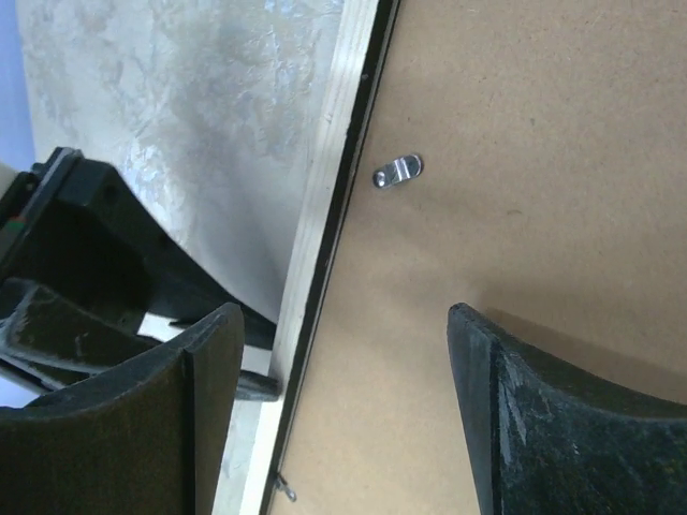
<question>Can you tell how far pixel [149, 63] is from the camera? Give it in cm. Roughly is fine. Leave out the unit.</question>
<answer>29</answer>
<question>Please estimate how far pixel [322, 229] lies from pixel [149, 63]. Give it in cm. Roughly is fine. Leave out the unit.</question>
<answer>18</answer>
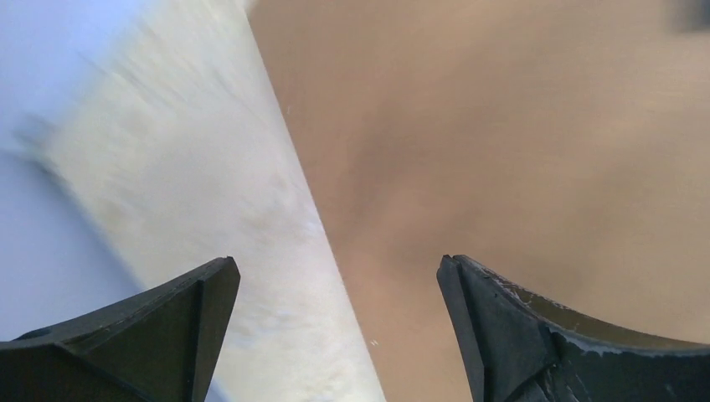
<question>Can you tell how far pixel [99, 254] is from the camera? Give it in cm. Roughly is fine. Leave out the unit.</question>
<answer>41</answer>
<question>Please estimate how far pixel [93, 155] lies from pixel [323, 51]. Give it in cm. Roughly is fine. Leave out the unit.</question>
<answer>29</answer>
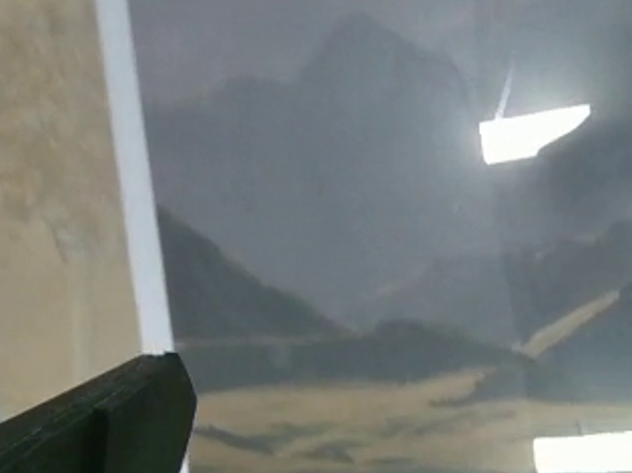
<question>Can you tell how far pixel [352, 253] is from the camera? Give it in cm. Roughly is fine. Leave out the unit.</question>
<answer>28</answer>
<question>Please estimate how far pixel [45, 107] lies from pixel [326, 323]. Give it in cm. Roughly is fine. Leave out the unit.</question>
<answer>13</answer>
